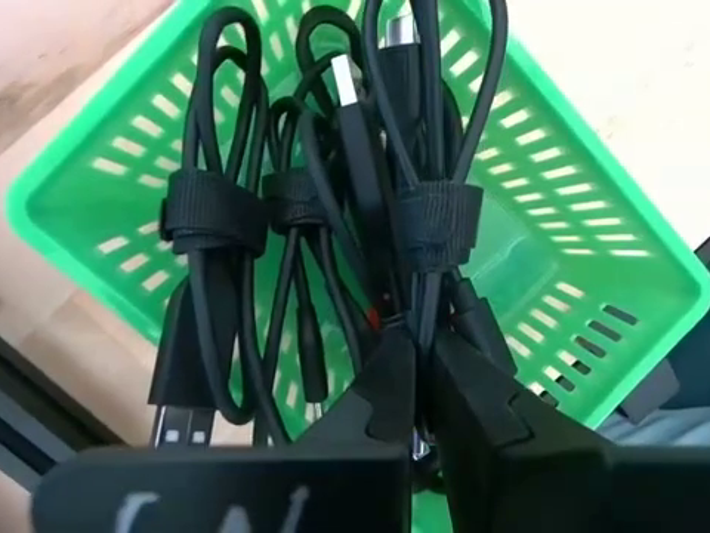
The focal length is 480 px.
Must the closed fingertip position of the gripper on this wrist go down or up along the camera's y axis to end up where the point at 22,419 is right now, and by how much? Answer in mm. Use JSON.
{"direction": "down", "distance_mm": 31}

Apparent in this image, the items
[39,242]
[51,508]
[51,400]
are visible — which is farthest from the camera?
[51,400]

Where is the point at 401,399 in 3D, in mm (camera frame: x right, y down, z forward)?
(7, 20, 71)

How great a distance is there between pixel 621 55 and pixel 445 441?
17.5 centimetres

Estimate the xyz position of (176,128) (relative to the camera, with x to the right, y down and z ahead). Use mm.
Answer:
(-47, -37, 130)

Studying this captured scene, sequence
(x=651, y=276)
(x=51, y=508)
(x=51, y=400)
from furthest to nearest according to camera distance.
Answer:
(x=51, y=400)
(x=651, y=276)
(x=51, y=508)

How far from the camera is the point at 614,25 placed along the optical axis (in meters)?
0.180

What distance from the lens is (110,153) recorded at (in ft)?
0.395

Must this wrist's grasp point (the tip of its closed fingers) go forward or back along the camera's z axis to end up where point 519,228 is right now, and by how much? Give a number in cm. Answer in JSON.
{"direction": "forward", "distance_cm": 7.6}

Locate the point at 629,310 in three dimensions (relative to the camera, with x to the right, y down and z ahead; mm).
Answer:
(89, 14, 150)

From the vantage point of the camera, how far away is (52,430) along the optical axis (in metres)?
0.166

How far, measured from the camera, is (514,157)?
0.157m

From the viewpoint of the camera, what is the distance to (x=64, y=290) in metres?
0.172

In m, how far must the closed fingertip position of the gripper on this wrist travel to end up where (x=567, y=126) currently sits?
0.073

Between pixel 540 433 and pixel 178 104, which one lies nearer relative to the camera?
pixel 540 433

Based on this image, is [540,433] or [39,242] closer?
[540,433]

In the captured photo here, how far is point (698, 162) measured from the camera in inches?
7.68

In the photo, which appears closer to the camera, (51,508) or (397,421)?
(51,508)

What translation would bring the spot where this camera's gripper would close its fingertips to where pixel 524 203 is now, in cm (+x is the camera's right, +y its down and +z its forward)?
(4.7, -4.3, 6.6)

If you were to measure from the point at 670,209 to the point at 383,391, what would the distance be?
0.185m

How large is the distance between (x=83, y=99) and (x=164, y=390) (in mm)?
106

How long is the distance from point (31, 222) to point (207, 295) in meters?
0.045

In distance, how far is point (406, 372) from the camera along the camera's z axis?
0.081 m

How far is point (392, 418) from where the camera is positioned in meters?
0.066

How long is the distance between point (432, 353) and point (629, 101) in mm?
157

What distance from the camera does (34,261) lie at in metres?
0.169

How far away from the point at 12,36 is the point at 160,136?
0.243 ft
